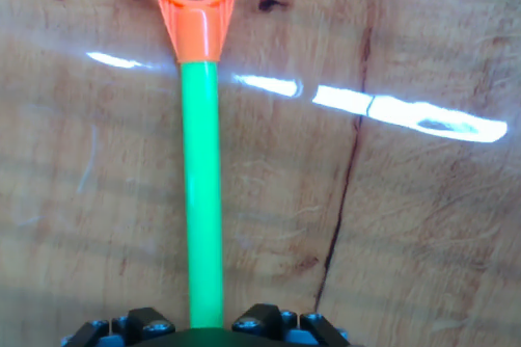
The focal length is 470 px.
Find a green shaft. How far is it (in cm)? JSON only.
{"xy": [202, 209], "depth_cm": 20.8}
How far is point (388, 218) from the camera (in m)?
0.296
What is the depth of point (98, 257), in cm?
28.8
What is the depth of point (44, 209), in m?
0.278
